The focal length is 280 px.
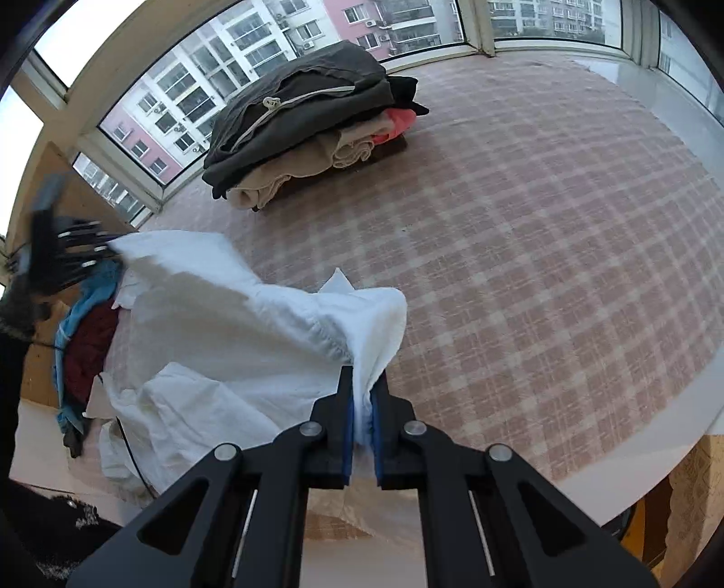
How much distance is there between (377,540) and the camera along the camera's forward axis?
169mm

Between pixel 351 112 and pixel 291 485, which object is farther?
pixel 351 112

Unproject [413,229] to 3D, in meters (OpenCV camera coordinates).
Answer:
(0.051, -0.072, 0.274)

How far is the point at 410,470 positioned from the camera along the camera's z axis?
6.7 centimetres

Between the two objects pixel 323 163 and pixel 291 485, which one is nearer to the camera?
pixel 291 485

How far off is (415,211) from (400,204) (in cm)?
2.0

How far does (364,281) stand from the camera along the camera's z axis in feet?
0.88

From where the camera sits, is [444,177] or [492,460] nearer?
[492,460]

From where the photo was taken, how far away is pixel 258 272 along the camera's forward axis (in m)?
0.32

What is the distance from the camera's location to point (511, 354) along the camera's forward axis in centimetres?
19.9

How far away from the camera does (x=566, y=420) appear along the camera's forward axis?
0.16m

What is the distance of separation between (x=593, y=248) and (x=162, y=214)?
823 mm

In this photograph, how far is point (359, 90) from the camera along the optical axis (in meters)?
0.23

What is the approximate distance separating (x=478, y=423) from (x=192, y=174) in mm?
731

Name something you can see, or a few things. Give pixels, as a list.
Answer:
- white garment [217,343]

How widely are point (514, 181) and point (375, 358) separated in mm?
268

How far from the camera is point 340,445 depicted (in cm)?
7.4

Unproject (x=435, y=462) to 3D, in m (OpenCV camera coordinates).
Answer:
(0.019, 0.043, 0.064)
